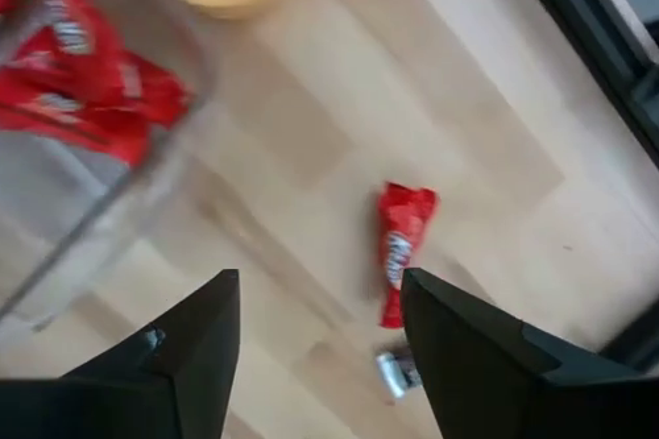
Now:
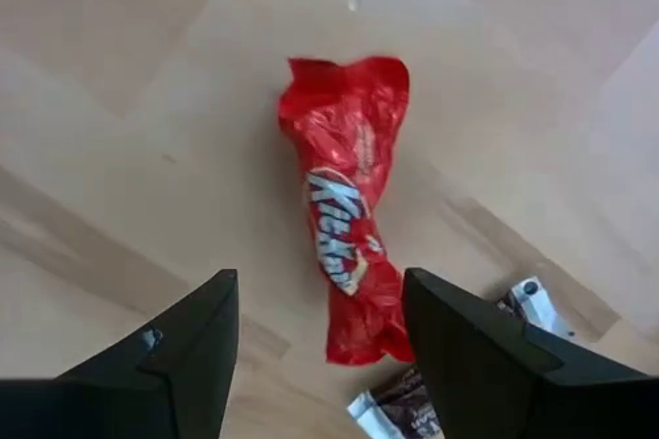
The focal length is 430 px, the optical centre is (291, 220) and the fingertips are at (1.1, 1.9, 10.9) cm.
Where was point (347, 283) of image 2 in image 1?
[397, 284]
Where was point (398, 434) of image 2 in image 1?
[403, 380]
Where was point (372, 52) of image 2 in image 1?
[423, 186]
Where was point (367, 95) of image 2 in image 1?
[419, 204]
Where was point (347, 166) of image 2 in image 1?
[407, 232]
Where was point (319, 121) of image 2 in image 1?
[396, 211]
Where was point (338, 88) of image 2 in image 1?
[407, 199]
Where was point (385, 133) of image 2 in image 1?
[424, 221]
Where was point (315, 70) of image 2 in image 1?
[397, 189]
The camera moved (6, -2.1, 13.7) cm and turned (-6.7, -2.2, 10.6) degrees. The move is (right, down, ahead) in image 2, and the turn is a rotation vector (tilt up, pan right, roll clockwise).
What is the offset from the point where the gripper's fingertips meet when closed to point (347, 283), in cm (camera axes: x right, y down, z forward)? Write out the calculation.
In image 1: (397, 284)
Lens distortion: small
With the camera's turn undone = (397, 284) rotated by (6.7, 2.2, -10.6) degrees = (419, 212)
Parallax in x = 419 - 347 = 72 px
Pixels from centre = 419 - 291 = 128 px
Depth = (focal length * move right - pixels from centre * move ahead) / parallax = (430 * 6 - 128 * 13.7) / 72 = (2580 - 1753.6) / 72 = 826.4 / 72 = 11.5 cm
Right of the camera = (x - centre x) * depth / focal length = (347 - 291) * 11.5 / 430 = 1.5 cm
Down from the camera = (y - centre y) * depth / focal length = (283 - 220) * 11.5 / 430 = 1.7 cm
Offset = (right, down, depth) - fingertips = (1.5, 1.7, 11.5) - (1.1, 1.9, 10.9) = (0.4, -0.2, 0.6) cm
Would the fingertips close on that exact spot? maybe
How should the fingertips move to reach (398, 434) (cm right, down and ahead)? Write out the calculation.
In image 1: (403, 380)
Lens distortion: small
With the camera's turn undone = (403, 380) rotated by (6.7, 2.2, -10.6) degrees = (439, 303)
Parallax in y = 303 - 434 = -131 px
Pixels from centre = 303 - 220 = 83 px
Depth = (focal length * move down - pixels from centre * move ahead) / parallax = (430 * (-2.1) - 83 * 13.7) / (-131) = (-903 - 1137.1) / (-131) = -2040.1 / (-131) = 15.6 cm
Right of the camera = (x - centre x) * depth / focal length = (398 - 291) * 15.6 / 430 = 3.9 cm
Down from the camera = (y - centre y) * depth / focal length = (434 - 220) * 15.6 / 430 = 7.8 cm
Offset = (right, down, depth) - fingertips = (3.9, 7.8, 15.6) - (1.1, 1.9, 10.9) = (2.8, 5.9, 4.7) cm
Would the fingertips close on that exact spot? no
